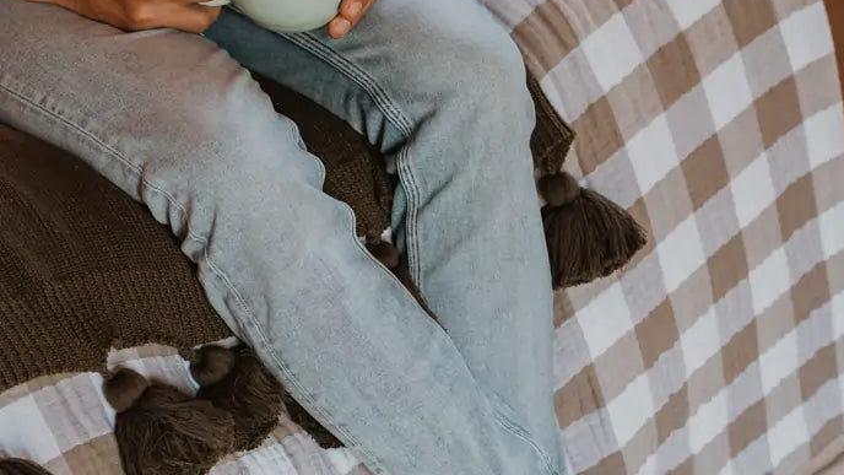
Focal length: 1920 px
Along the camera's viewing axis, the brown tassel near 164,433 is 1322 millimetres out.
